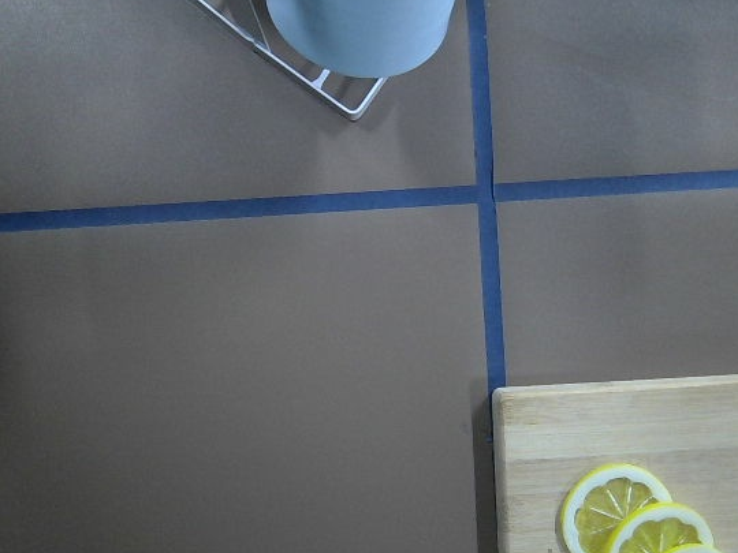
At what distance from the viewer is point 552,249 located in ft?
1.135

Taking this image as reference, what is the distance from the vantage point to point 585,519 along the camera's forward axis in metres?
0.325

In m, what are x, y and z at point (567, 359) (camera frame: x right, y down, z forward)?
(0.108, 0.045, 0.345)

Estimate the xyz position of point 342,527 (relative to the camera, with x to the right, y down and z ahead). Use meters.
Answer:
(-0.014, 0.136, 0.340)

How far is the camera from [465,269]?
0.344 meters

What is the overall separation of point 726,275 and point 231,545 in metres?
0.306

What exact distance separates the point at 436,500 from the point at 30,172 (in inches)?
11.04

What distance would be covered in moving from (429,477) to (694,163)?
223 mm

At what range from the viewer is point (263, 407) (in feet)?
1.117

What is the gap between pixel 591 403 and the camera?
0.331 meters

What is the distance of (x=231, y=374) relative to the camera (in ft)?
1.117

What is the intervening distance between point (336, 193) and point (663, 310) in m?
0.188

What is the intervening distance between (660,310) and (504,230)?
0.313ft

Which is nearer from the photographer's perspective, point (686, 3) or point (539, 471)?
point (539, 471)

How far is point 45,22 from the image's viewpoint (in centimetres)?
34.1

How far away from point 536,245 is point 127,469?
0.825ft

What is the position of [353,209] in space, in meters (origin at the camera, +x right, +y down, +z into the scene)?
(-0.009, -0.036, 0.344)

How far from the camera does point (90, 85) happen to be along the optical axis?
341 mm

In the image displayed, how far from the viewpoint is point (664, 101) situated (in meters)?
0.349
